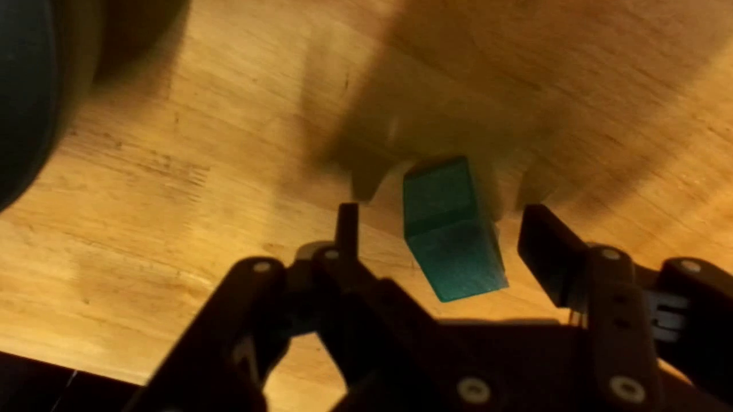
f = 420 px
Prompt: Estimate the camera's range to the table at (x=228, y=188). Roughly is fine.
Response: The z-distance from the camera to the table at (x=228, y=188) is 0.18m.

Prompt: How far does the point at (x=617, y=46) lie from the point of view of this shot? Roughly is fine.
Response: Relative to the camera, the point at (x=617, y=46) sits at a depth of 0.13m.

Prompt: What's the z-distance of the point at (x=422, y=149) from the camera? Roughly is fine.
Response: Looking through the camera, the point at (x=422, y=149) is about 0.16m away.

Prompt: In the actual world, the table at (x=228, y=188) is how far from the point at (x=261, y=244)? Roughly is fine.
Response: The estimated distance from the point at (x=261, y=244) to the table at (x=228, y=188) is 0.03m.

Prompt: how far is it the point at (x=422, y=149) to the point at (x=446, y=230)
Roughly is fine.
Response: The vector from the point at (x=422, y=149) to the point at (x=446, y=230) has a length of 0.04m.

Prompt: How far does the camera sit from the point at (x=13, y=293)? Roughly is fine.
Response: Measured from the camera, the point at (x=13, y=293) is 0.23m away.

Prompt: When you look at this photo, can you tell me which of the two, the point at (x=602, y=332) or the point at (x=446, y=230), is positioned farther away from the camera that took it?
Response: Seen from the camera, of the point at (x=602, y=332) and the point at (x=446, y=230) the further one is the point at (x=446, y=230).

